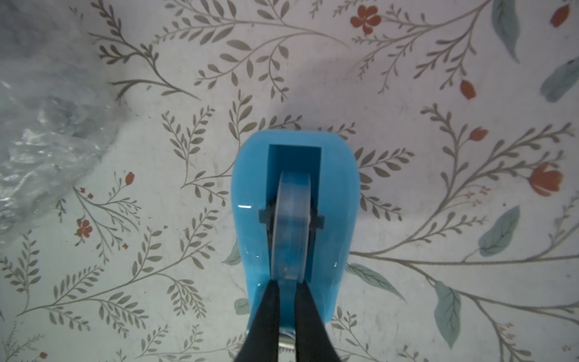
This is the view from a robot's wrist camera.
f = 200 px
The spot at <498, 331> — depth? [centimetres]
Approximately 12.0 cm
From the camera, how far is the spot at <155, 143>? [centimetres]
Approximately 13.1 cm
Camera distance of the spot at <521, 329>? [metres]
Approximately 0.119 m
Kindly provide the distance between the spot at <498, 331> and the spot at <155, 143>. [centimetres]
Approximately 23.7 cm
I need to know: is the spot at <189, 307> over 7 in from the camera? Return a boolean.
False
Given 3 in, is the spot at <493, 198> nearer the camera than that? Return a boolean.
False
